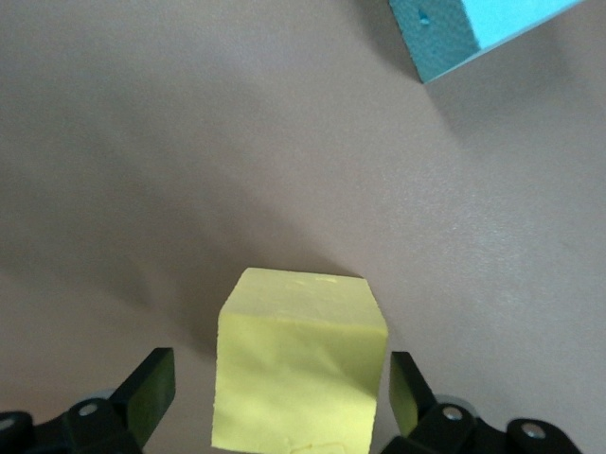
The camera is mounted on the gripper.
How far back from the lens is the block at <298, 370>? A rough figure will do.
Answer:
I'd say 0.13 m.
